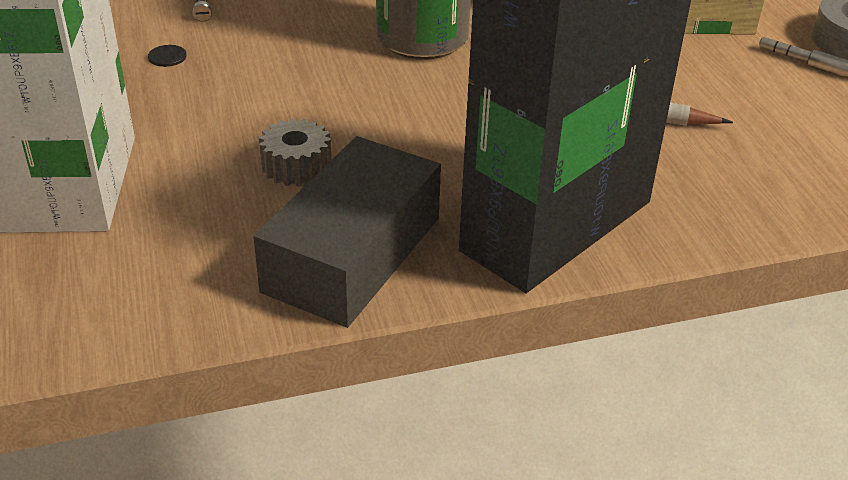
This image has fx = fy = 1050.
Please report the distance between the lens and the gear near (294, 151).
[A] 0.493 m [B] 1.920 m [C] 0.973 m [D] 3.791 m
A
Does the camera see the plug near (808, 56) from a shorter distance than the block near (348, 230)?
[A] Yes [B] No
B
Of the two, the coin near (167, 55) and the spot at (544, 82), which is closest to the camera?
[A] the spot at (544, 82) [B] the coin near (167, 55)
A
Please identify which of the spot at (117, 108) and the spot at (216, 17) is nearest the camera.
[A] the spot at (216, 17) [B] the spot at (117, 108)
B
